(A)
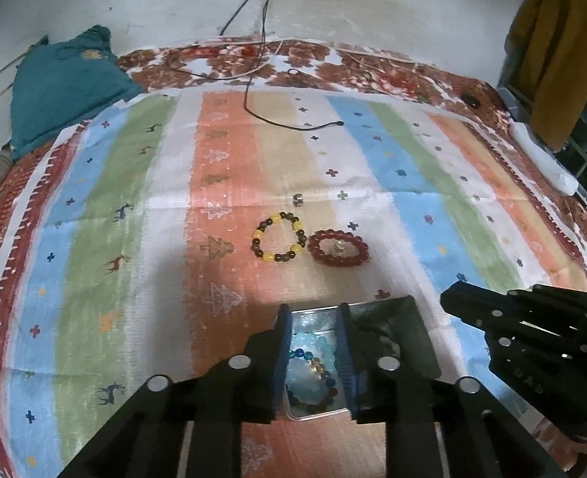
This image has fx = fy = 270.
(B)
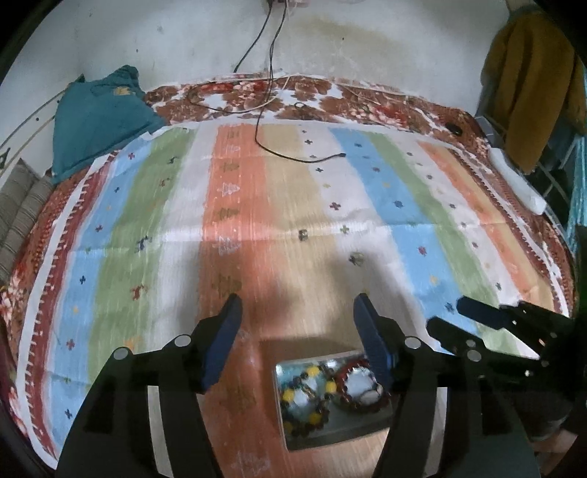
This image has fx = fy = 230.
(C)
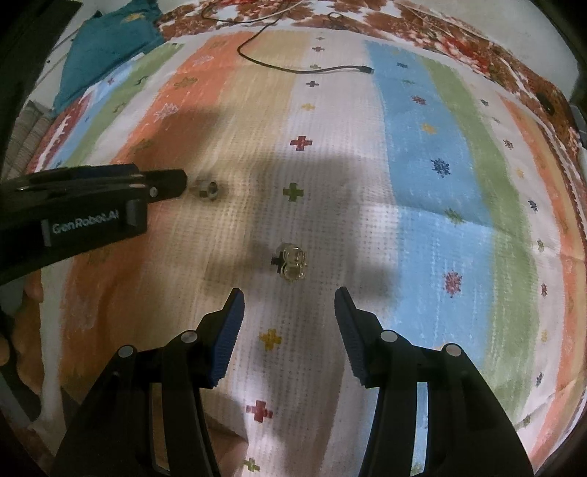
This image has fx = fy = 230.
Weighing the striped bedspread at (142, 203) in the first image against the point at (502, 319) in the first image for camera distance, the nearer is the point at (502, 319) in the first image.
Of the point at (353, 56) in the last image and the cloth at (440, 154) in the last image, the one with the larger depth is the point at (353, 56) in the last image.
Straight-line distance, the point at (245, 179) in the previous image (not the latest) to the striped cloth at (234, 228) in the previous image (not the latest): 12.5 centimetres.
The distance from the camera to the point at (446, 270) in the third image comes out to 15.3 centimetres.
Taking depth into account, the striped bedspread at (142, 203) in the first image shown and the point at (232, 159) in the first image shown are 16.8 centimetres apart.
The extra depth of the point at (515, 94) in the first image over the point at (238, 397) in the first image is 79.4 centimetres.
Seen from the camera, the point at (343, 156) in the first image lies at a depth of 48.2 centimetres.
